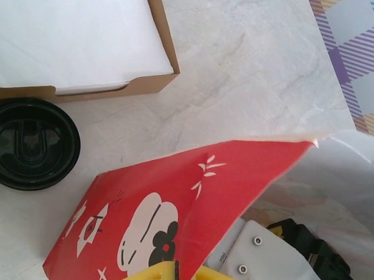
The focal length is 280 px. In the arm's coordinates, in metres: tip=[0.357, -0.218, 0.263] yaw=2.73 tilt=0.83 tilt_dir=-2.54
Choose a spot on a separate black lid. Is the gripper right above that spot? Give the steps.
Separate black lid: pixel (26, 143)
Spot straight below the gripper: (138, 268)
Error right in the image ≈ -0.049 m
Error up in the image ≈ 0.104 m
Image right, in the arm's axes = (cos(yaw), sin(yaw)) = (cos(2.73), sin(2.73)) = (-0.916, 0.400)
Image up, in the arm's axes = (-sin(yaw), cos(yaw)) = (-0.400, -0.916)
Move = error right × image right + error up × image up = -0.049 × (-0.916, 0.400) + 0.104 × (-0.400, -0.916) = (0.003, -0.115) m
Goal = tip + move = (0.357, -0.218) + (0.003, -0.115) = (0.360, -0.333) m
Length of the move = √(0.003² + (-0.115)²) = 0.115 m
Lined up (within 0.02 m)? 0.115 ≥ 0.02, so no
